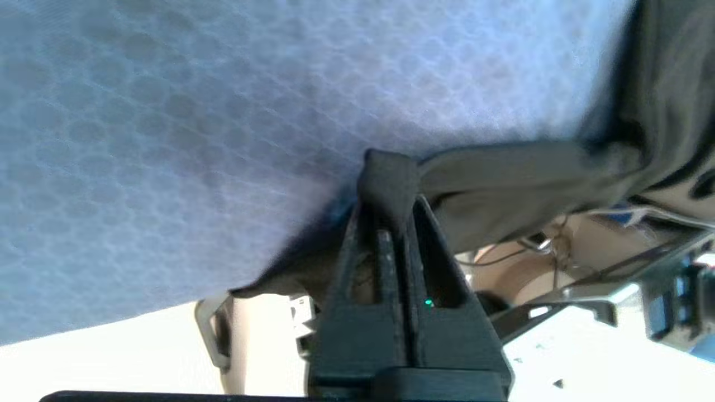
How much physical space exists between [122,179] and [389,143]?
0.078 meters

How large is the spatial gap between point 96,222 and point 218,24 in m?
0.067

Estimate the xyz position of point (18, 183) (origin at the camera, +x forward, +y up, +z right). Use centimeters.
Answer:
(8.7, 0.6, -8.3)

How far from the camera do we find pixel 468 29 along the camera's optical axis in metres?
0.109

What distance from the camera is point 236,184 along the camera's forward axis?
112 mm

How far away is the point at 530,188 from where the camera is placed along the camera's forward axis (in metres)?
0.160

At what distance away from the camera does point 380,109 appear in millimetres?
110

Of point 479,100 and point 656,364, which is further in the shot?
point 656,364

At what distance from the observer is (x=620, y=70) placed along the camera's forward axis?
161 millimetres

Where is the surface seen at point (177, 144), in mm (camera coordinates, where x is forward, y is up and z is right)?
(97, 17, -49)

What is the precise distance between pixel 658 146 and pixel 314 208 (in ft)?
0.566

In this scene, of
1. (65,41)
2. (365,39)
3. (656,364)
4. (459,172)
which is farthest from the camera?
(656,364)

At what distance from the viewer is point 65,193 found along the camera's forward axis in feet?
0.307

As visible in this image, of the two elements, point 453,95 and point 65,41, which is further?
point 453,95

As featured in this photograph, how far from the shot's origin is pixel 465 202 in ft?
0.518

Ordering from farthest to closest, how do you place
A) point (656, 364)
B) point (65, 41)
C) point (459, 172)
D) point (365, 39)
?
point (656, 364), point (459, 172), point (365, 39), point (65, 41)

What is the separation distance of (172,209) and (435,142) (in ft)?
0.290

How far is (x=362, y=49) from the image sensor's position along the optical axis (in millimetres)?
99

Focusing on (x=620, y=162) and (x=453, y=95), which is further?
(x=620, y=162)

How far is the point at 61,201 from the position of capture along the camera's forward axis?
9.5 centimetres

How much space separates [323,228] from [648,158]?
0.164 metres

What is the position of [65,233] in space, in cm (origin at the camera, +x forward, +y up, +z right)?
(10.2, -0.8, -8.3)

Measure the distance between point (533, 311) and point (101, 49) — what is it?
413mm
